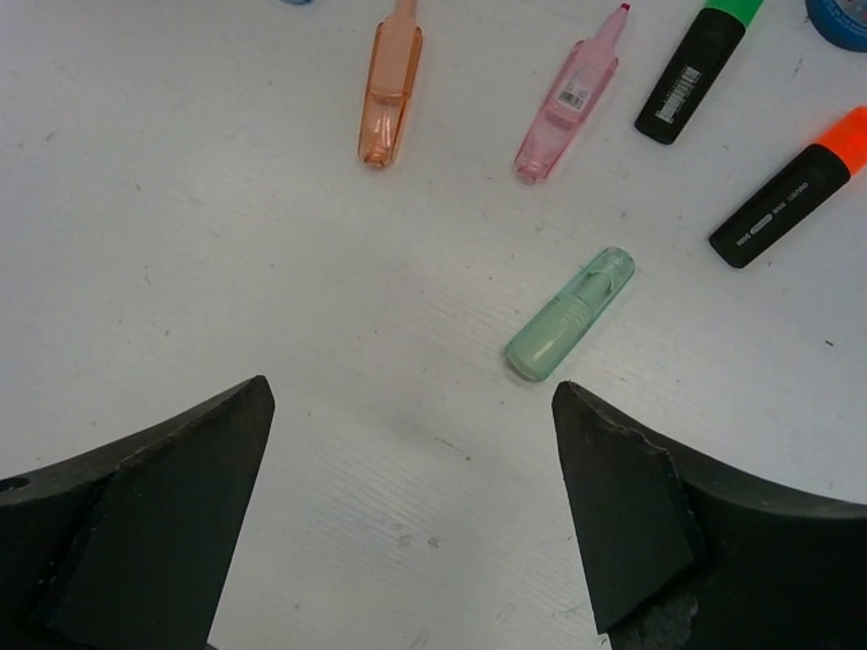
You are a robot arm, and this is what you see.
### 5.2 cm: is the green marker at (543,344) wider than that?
No

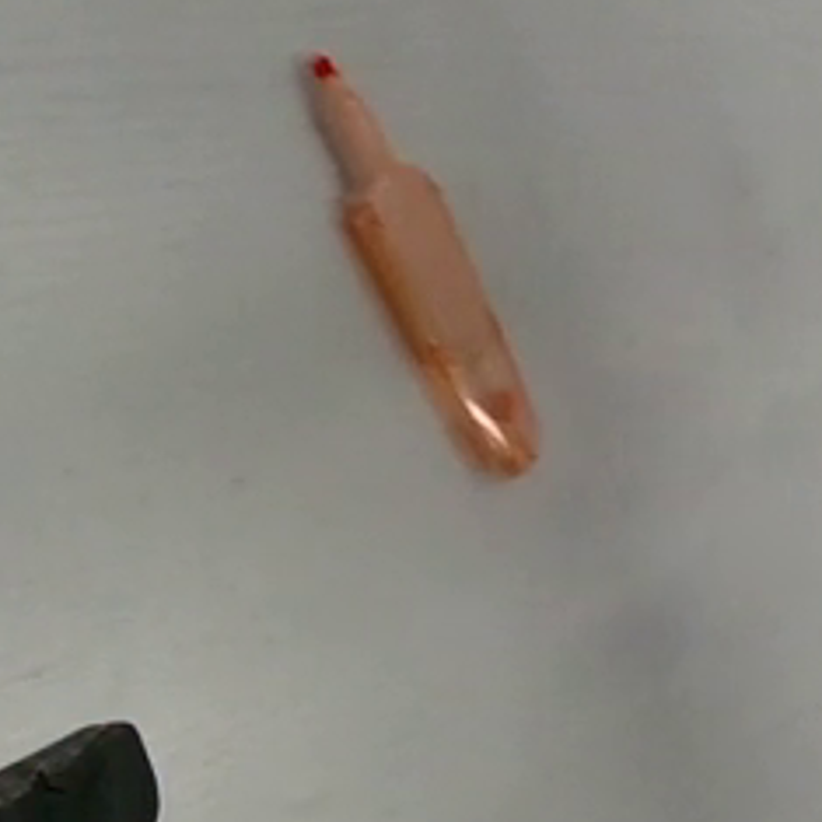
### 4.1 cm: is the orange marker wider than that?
No

